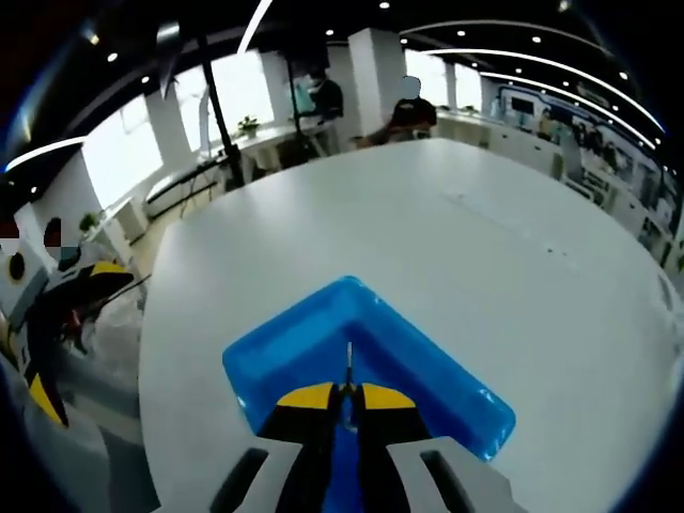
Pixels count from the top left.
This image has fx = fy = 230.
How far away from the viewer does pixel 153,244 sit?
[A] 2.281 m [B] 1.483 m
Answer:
[A] 2.281 m
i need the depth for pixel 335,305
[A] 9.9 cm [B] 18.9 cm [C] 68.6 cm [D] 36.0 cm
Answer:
[B] 18.9 cm
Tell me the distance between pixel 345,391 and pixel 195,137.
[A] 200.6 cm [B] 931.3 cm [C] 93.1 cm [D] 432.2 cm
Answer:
[D] 432.2 cm
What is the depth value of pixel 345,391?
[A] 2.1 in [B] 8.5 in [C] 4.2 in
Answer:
[C] 4.2 in
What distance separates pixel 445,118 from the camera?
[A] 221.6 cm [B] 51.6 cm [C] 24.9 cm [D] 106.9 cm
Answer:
[A] 221.6 cm
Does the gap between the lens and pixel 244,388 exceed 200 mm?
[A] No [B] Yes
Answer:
[A] No
